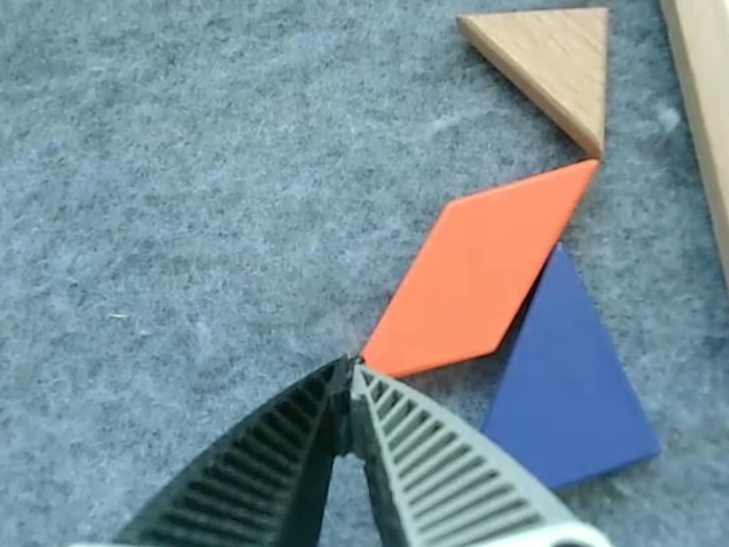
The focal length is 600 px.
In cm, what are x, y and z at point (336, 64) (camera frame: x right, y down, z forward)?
(-0.7, -5.4, 15.9)

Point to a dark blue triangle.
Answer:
[565, 368]

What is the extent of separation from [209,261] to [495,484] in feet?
0.320

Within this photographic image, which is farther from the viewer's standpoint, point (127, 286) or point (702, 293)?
point (127, 286)

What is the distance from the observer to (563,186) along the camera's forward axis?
0.131 metres

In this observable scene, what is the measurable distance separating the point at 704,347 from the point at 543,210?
0.045m

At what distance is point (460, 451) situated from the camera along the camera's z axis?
0.095 m

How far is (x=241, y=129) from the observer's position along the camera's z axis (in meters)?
0.161

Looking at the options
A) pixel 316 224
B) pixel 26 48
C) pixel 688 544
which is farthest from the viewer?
pixel 26 48

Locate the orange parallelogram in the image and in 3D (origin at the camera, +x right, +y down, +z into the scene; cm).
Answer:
(479, 270), at (2.5, -0.1, 13.1)

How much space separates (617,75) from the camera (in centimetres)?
14.2

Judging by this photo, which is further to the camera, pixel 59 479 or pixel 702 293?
pixel 59 479

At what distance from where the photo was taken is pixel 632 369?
130mm

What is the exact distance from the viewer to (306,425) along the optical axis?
0.108 meters

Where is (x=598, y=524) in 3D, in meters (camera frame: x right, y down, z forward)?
(0.049, 0.053, 0.125)

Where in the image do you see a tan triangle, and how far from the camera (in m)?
(549, 50), 0.137 m

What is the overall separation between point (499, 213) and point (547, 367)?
3.5 centimetres

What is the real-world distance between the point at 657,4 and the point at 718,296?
0.071 meters

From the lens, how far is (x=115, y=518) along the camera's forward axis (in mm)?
150

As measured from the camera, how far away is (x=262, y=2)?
167 millimetres
